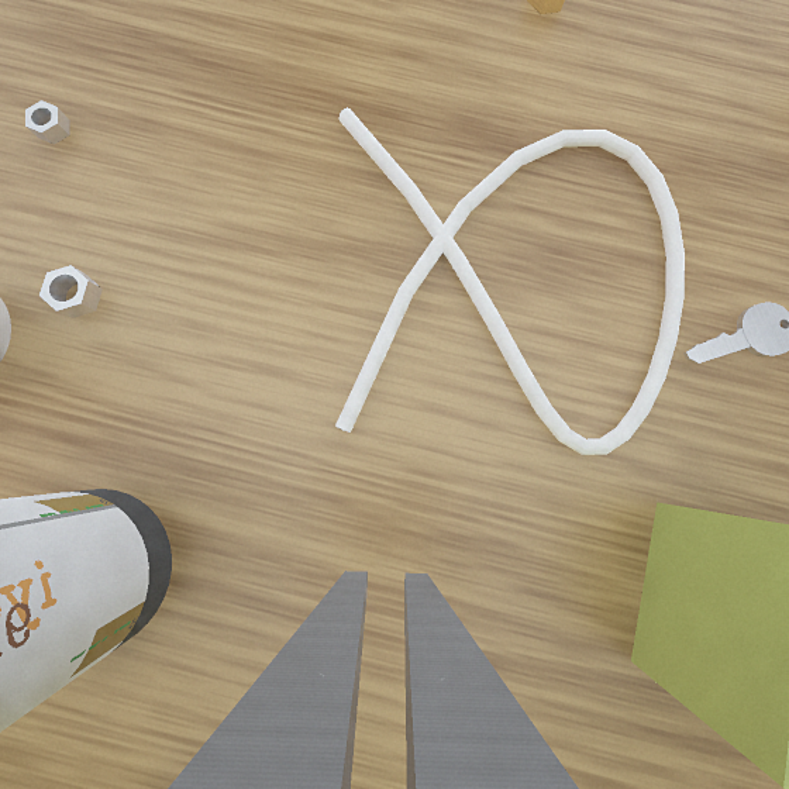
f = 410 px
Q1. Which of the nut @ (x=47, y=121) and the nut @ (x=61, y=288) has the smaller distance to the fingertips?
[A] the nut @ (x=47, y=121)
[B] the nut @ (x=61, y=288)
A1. [B]

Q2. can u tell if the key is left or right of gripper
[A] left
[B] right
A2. [B]

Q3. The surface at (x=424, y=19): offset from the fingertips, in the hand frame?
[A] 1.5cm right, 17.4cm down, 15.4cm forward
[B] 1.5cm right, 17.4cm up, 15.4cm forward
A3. [B]

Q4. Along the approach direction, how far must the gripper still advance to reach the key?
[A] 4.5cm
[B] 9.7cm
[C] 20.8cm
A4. [B]

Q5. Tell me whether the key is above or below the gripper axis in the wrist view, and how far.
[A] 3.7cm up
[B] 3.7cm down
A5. [A]

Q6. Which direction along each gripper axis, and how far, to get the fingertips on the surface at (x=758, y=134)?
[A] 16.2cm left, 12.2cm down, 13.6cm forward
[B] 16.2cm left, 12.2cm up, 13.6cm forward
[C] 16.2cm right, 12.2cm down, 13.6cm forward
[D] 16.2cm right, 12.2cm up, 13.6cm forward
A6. [D]

